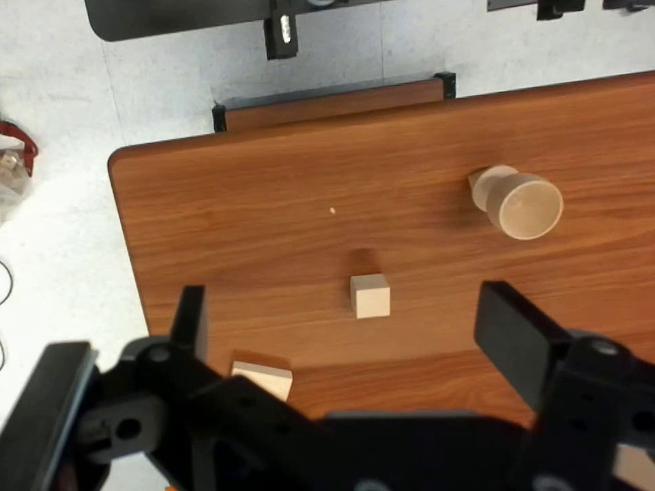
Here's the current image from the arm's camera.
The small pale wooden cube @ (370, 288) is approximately 35mm in width.
